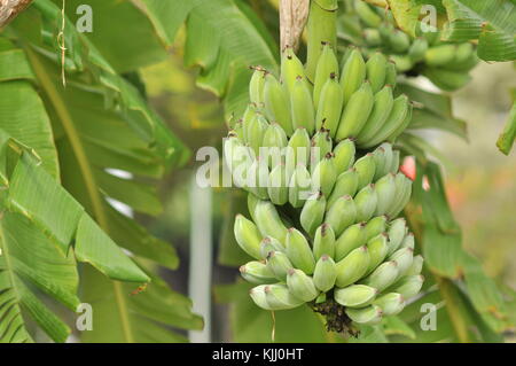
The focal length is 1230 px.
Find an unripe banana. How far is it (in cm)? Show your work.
Position in the image: (329, 106)
Endpoints: (330, 134), (333, 74)
Apparent size = sqrt((333 - 330)^2 + (134 - 74)^2) = 60 px
True size ≈ 10.0 cm
Depth = focal length * true size / apparent size = 1230 * 10.0 / 60 = 205.0 cm
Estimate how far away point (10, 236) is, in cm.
257.4
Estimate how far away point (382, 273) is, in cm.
201.9
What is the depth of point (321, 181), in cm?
199.9
